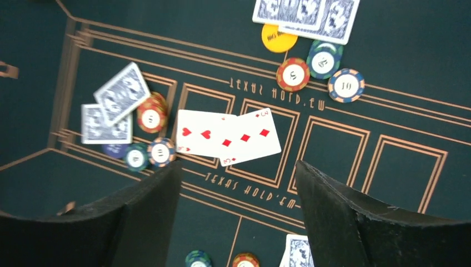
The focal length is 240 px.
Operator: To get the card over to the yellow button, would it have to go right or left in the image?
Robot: Right
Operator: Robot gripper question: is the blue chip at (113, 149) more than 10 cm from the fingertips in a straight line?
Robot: Yes
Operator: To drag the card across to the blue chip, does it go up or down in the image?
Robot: Down
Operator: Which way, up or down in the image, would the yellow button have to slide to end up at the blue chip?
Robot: Down
